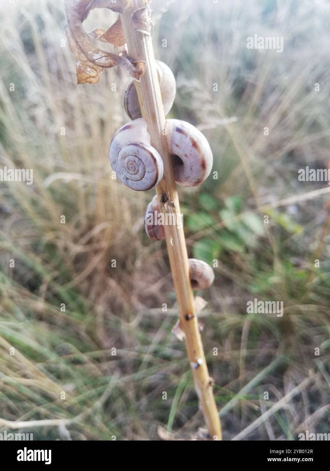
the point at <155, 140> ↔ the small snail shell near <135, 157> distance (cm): 1
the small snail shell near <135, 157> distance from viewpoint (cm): 12
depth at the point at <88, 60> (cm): 12
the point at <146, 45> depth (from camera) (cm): 11
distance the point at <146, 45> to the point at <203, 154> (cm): 3
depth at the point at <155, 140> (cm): 12
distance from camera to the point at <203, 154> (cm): 12
